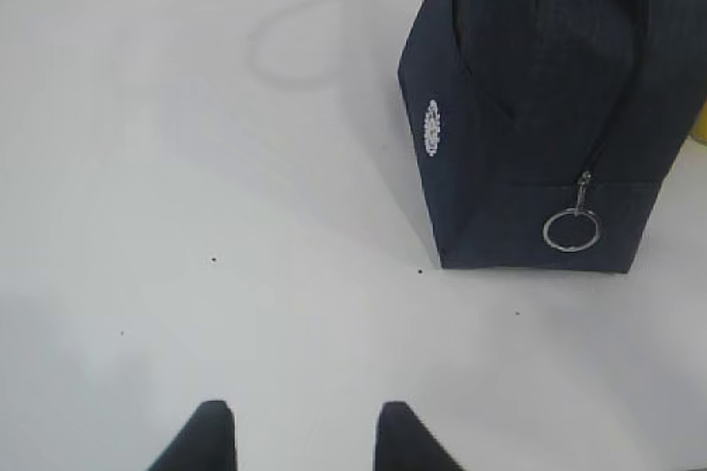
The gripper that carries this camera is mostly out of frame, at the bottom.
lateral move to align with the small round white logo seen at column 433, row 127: right by 87 millimeters
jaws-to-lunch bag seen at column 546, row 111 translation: right by 121 millimeters / up by 22 millimeters / forward by 247 millimeters
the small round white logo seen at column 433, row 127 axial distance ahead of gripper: 350 millimeters
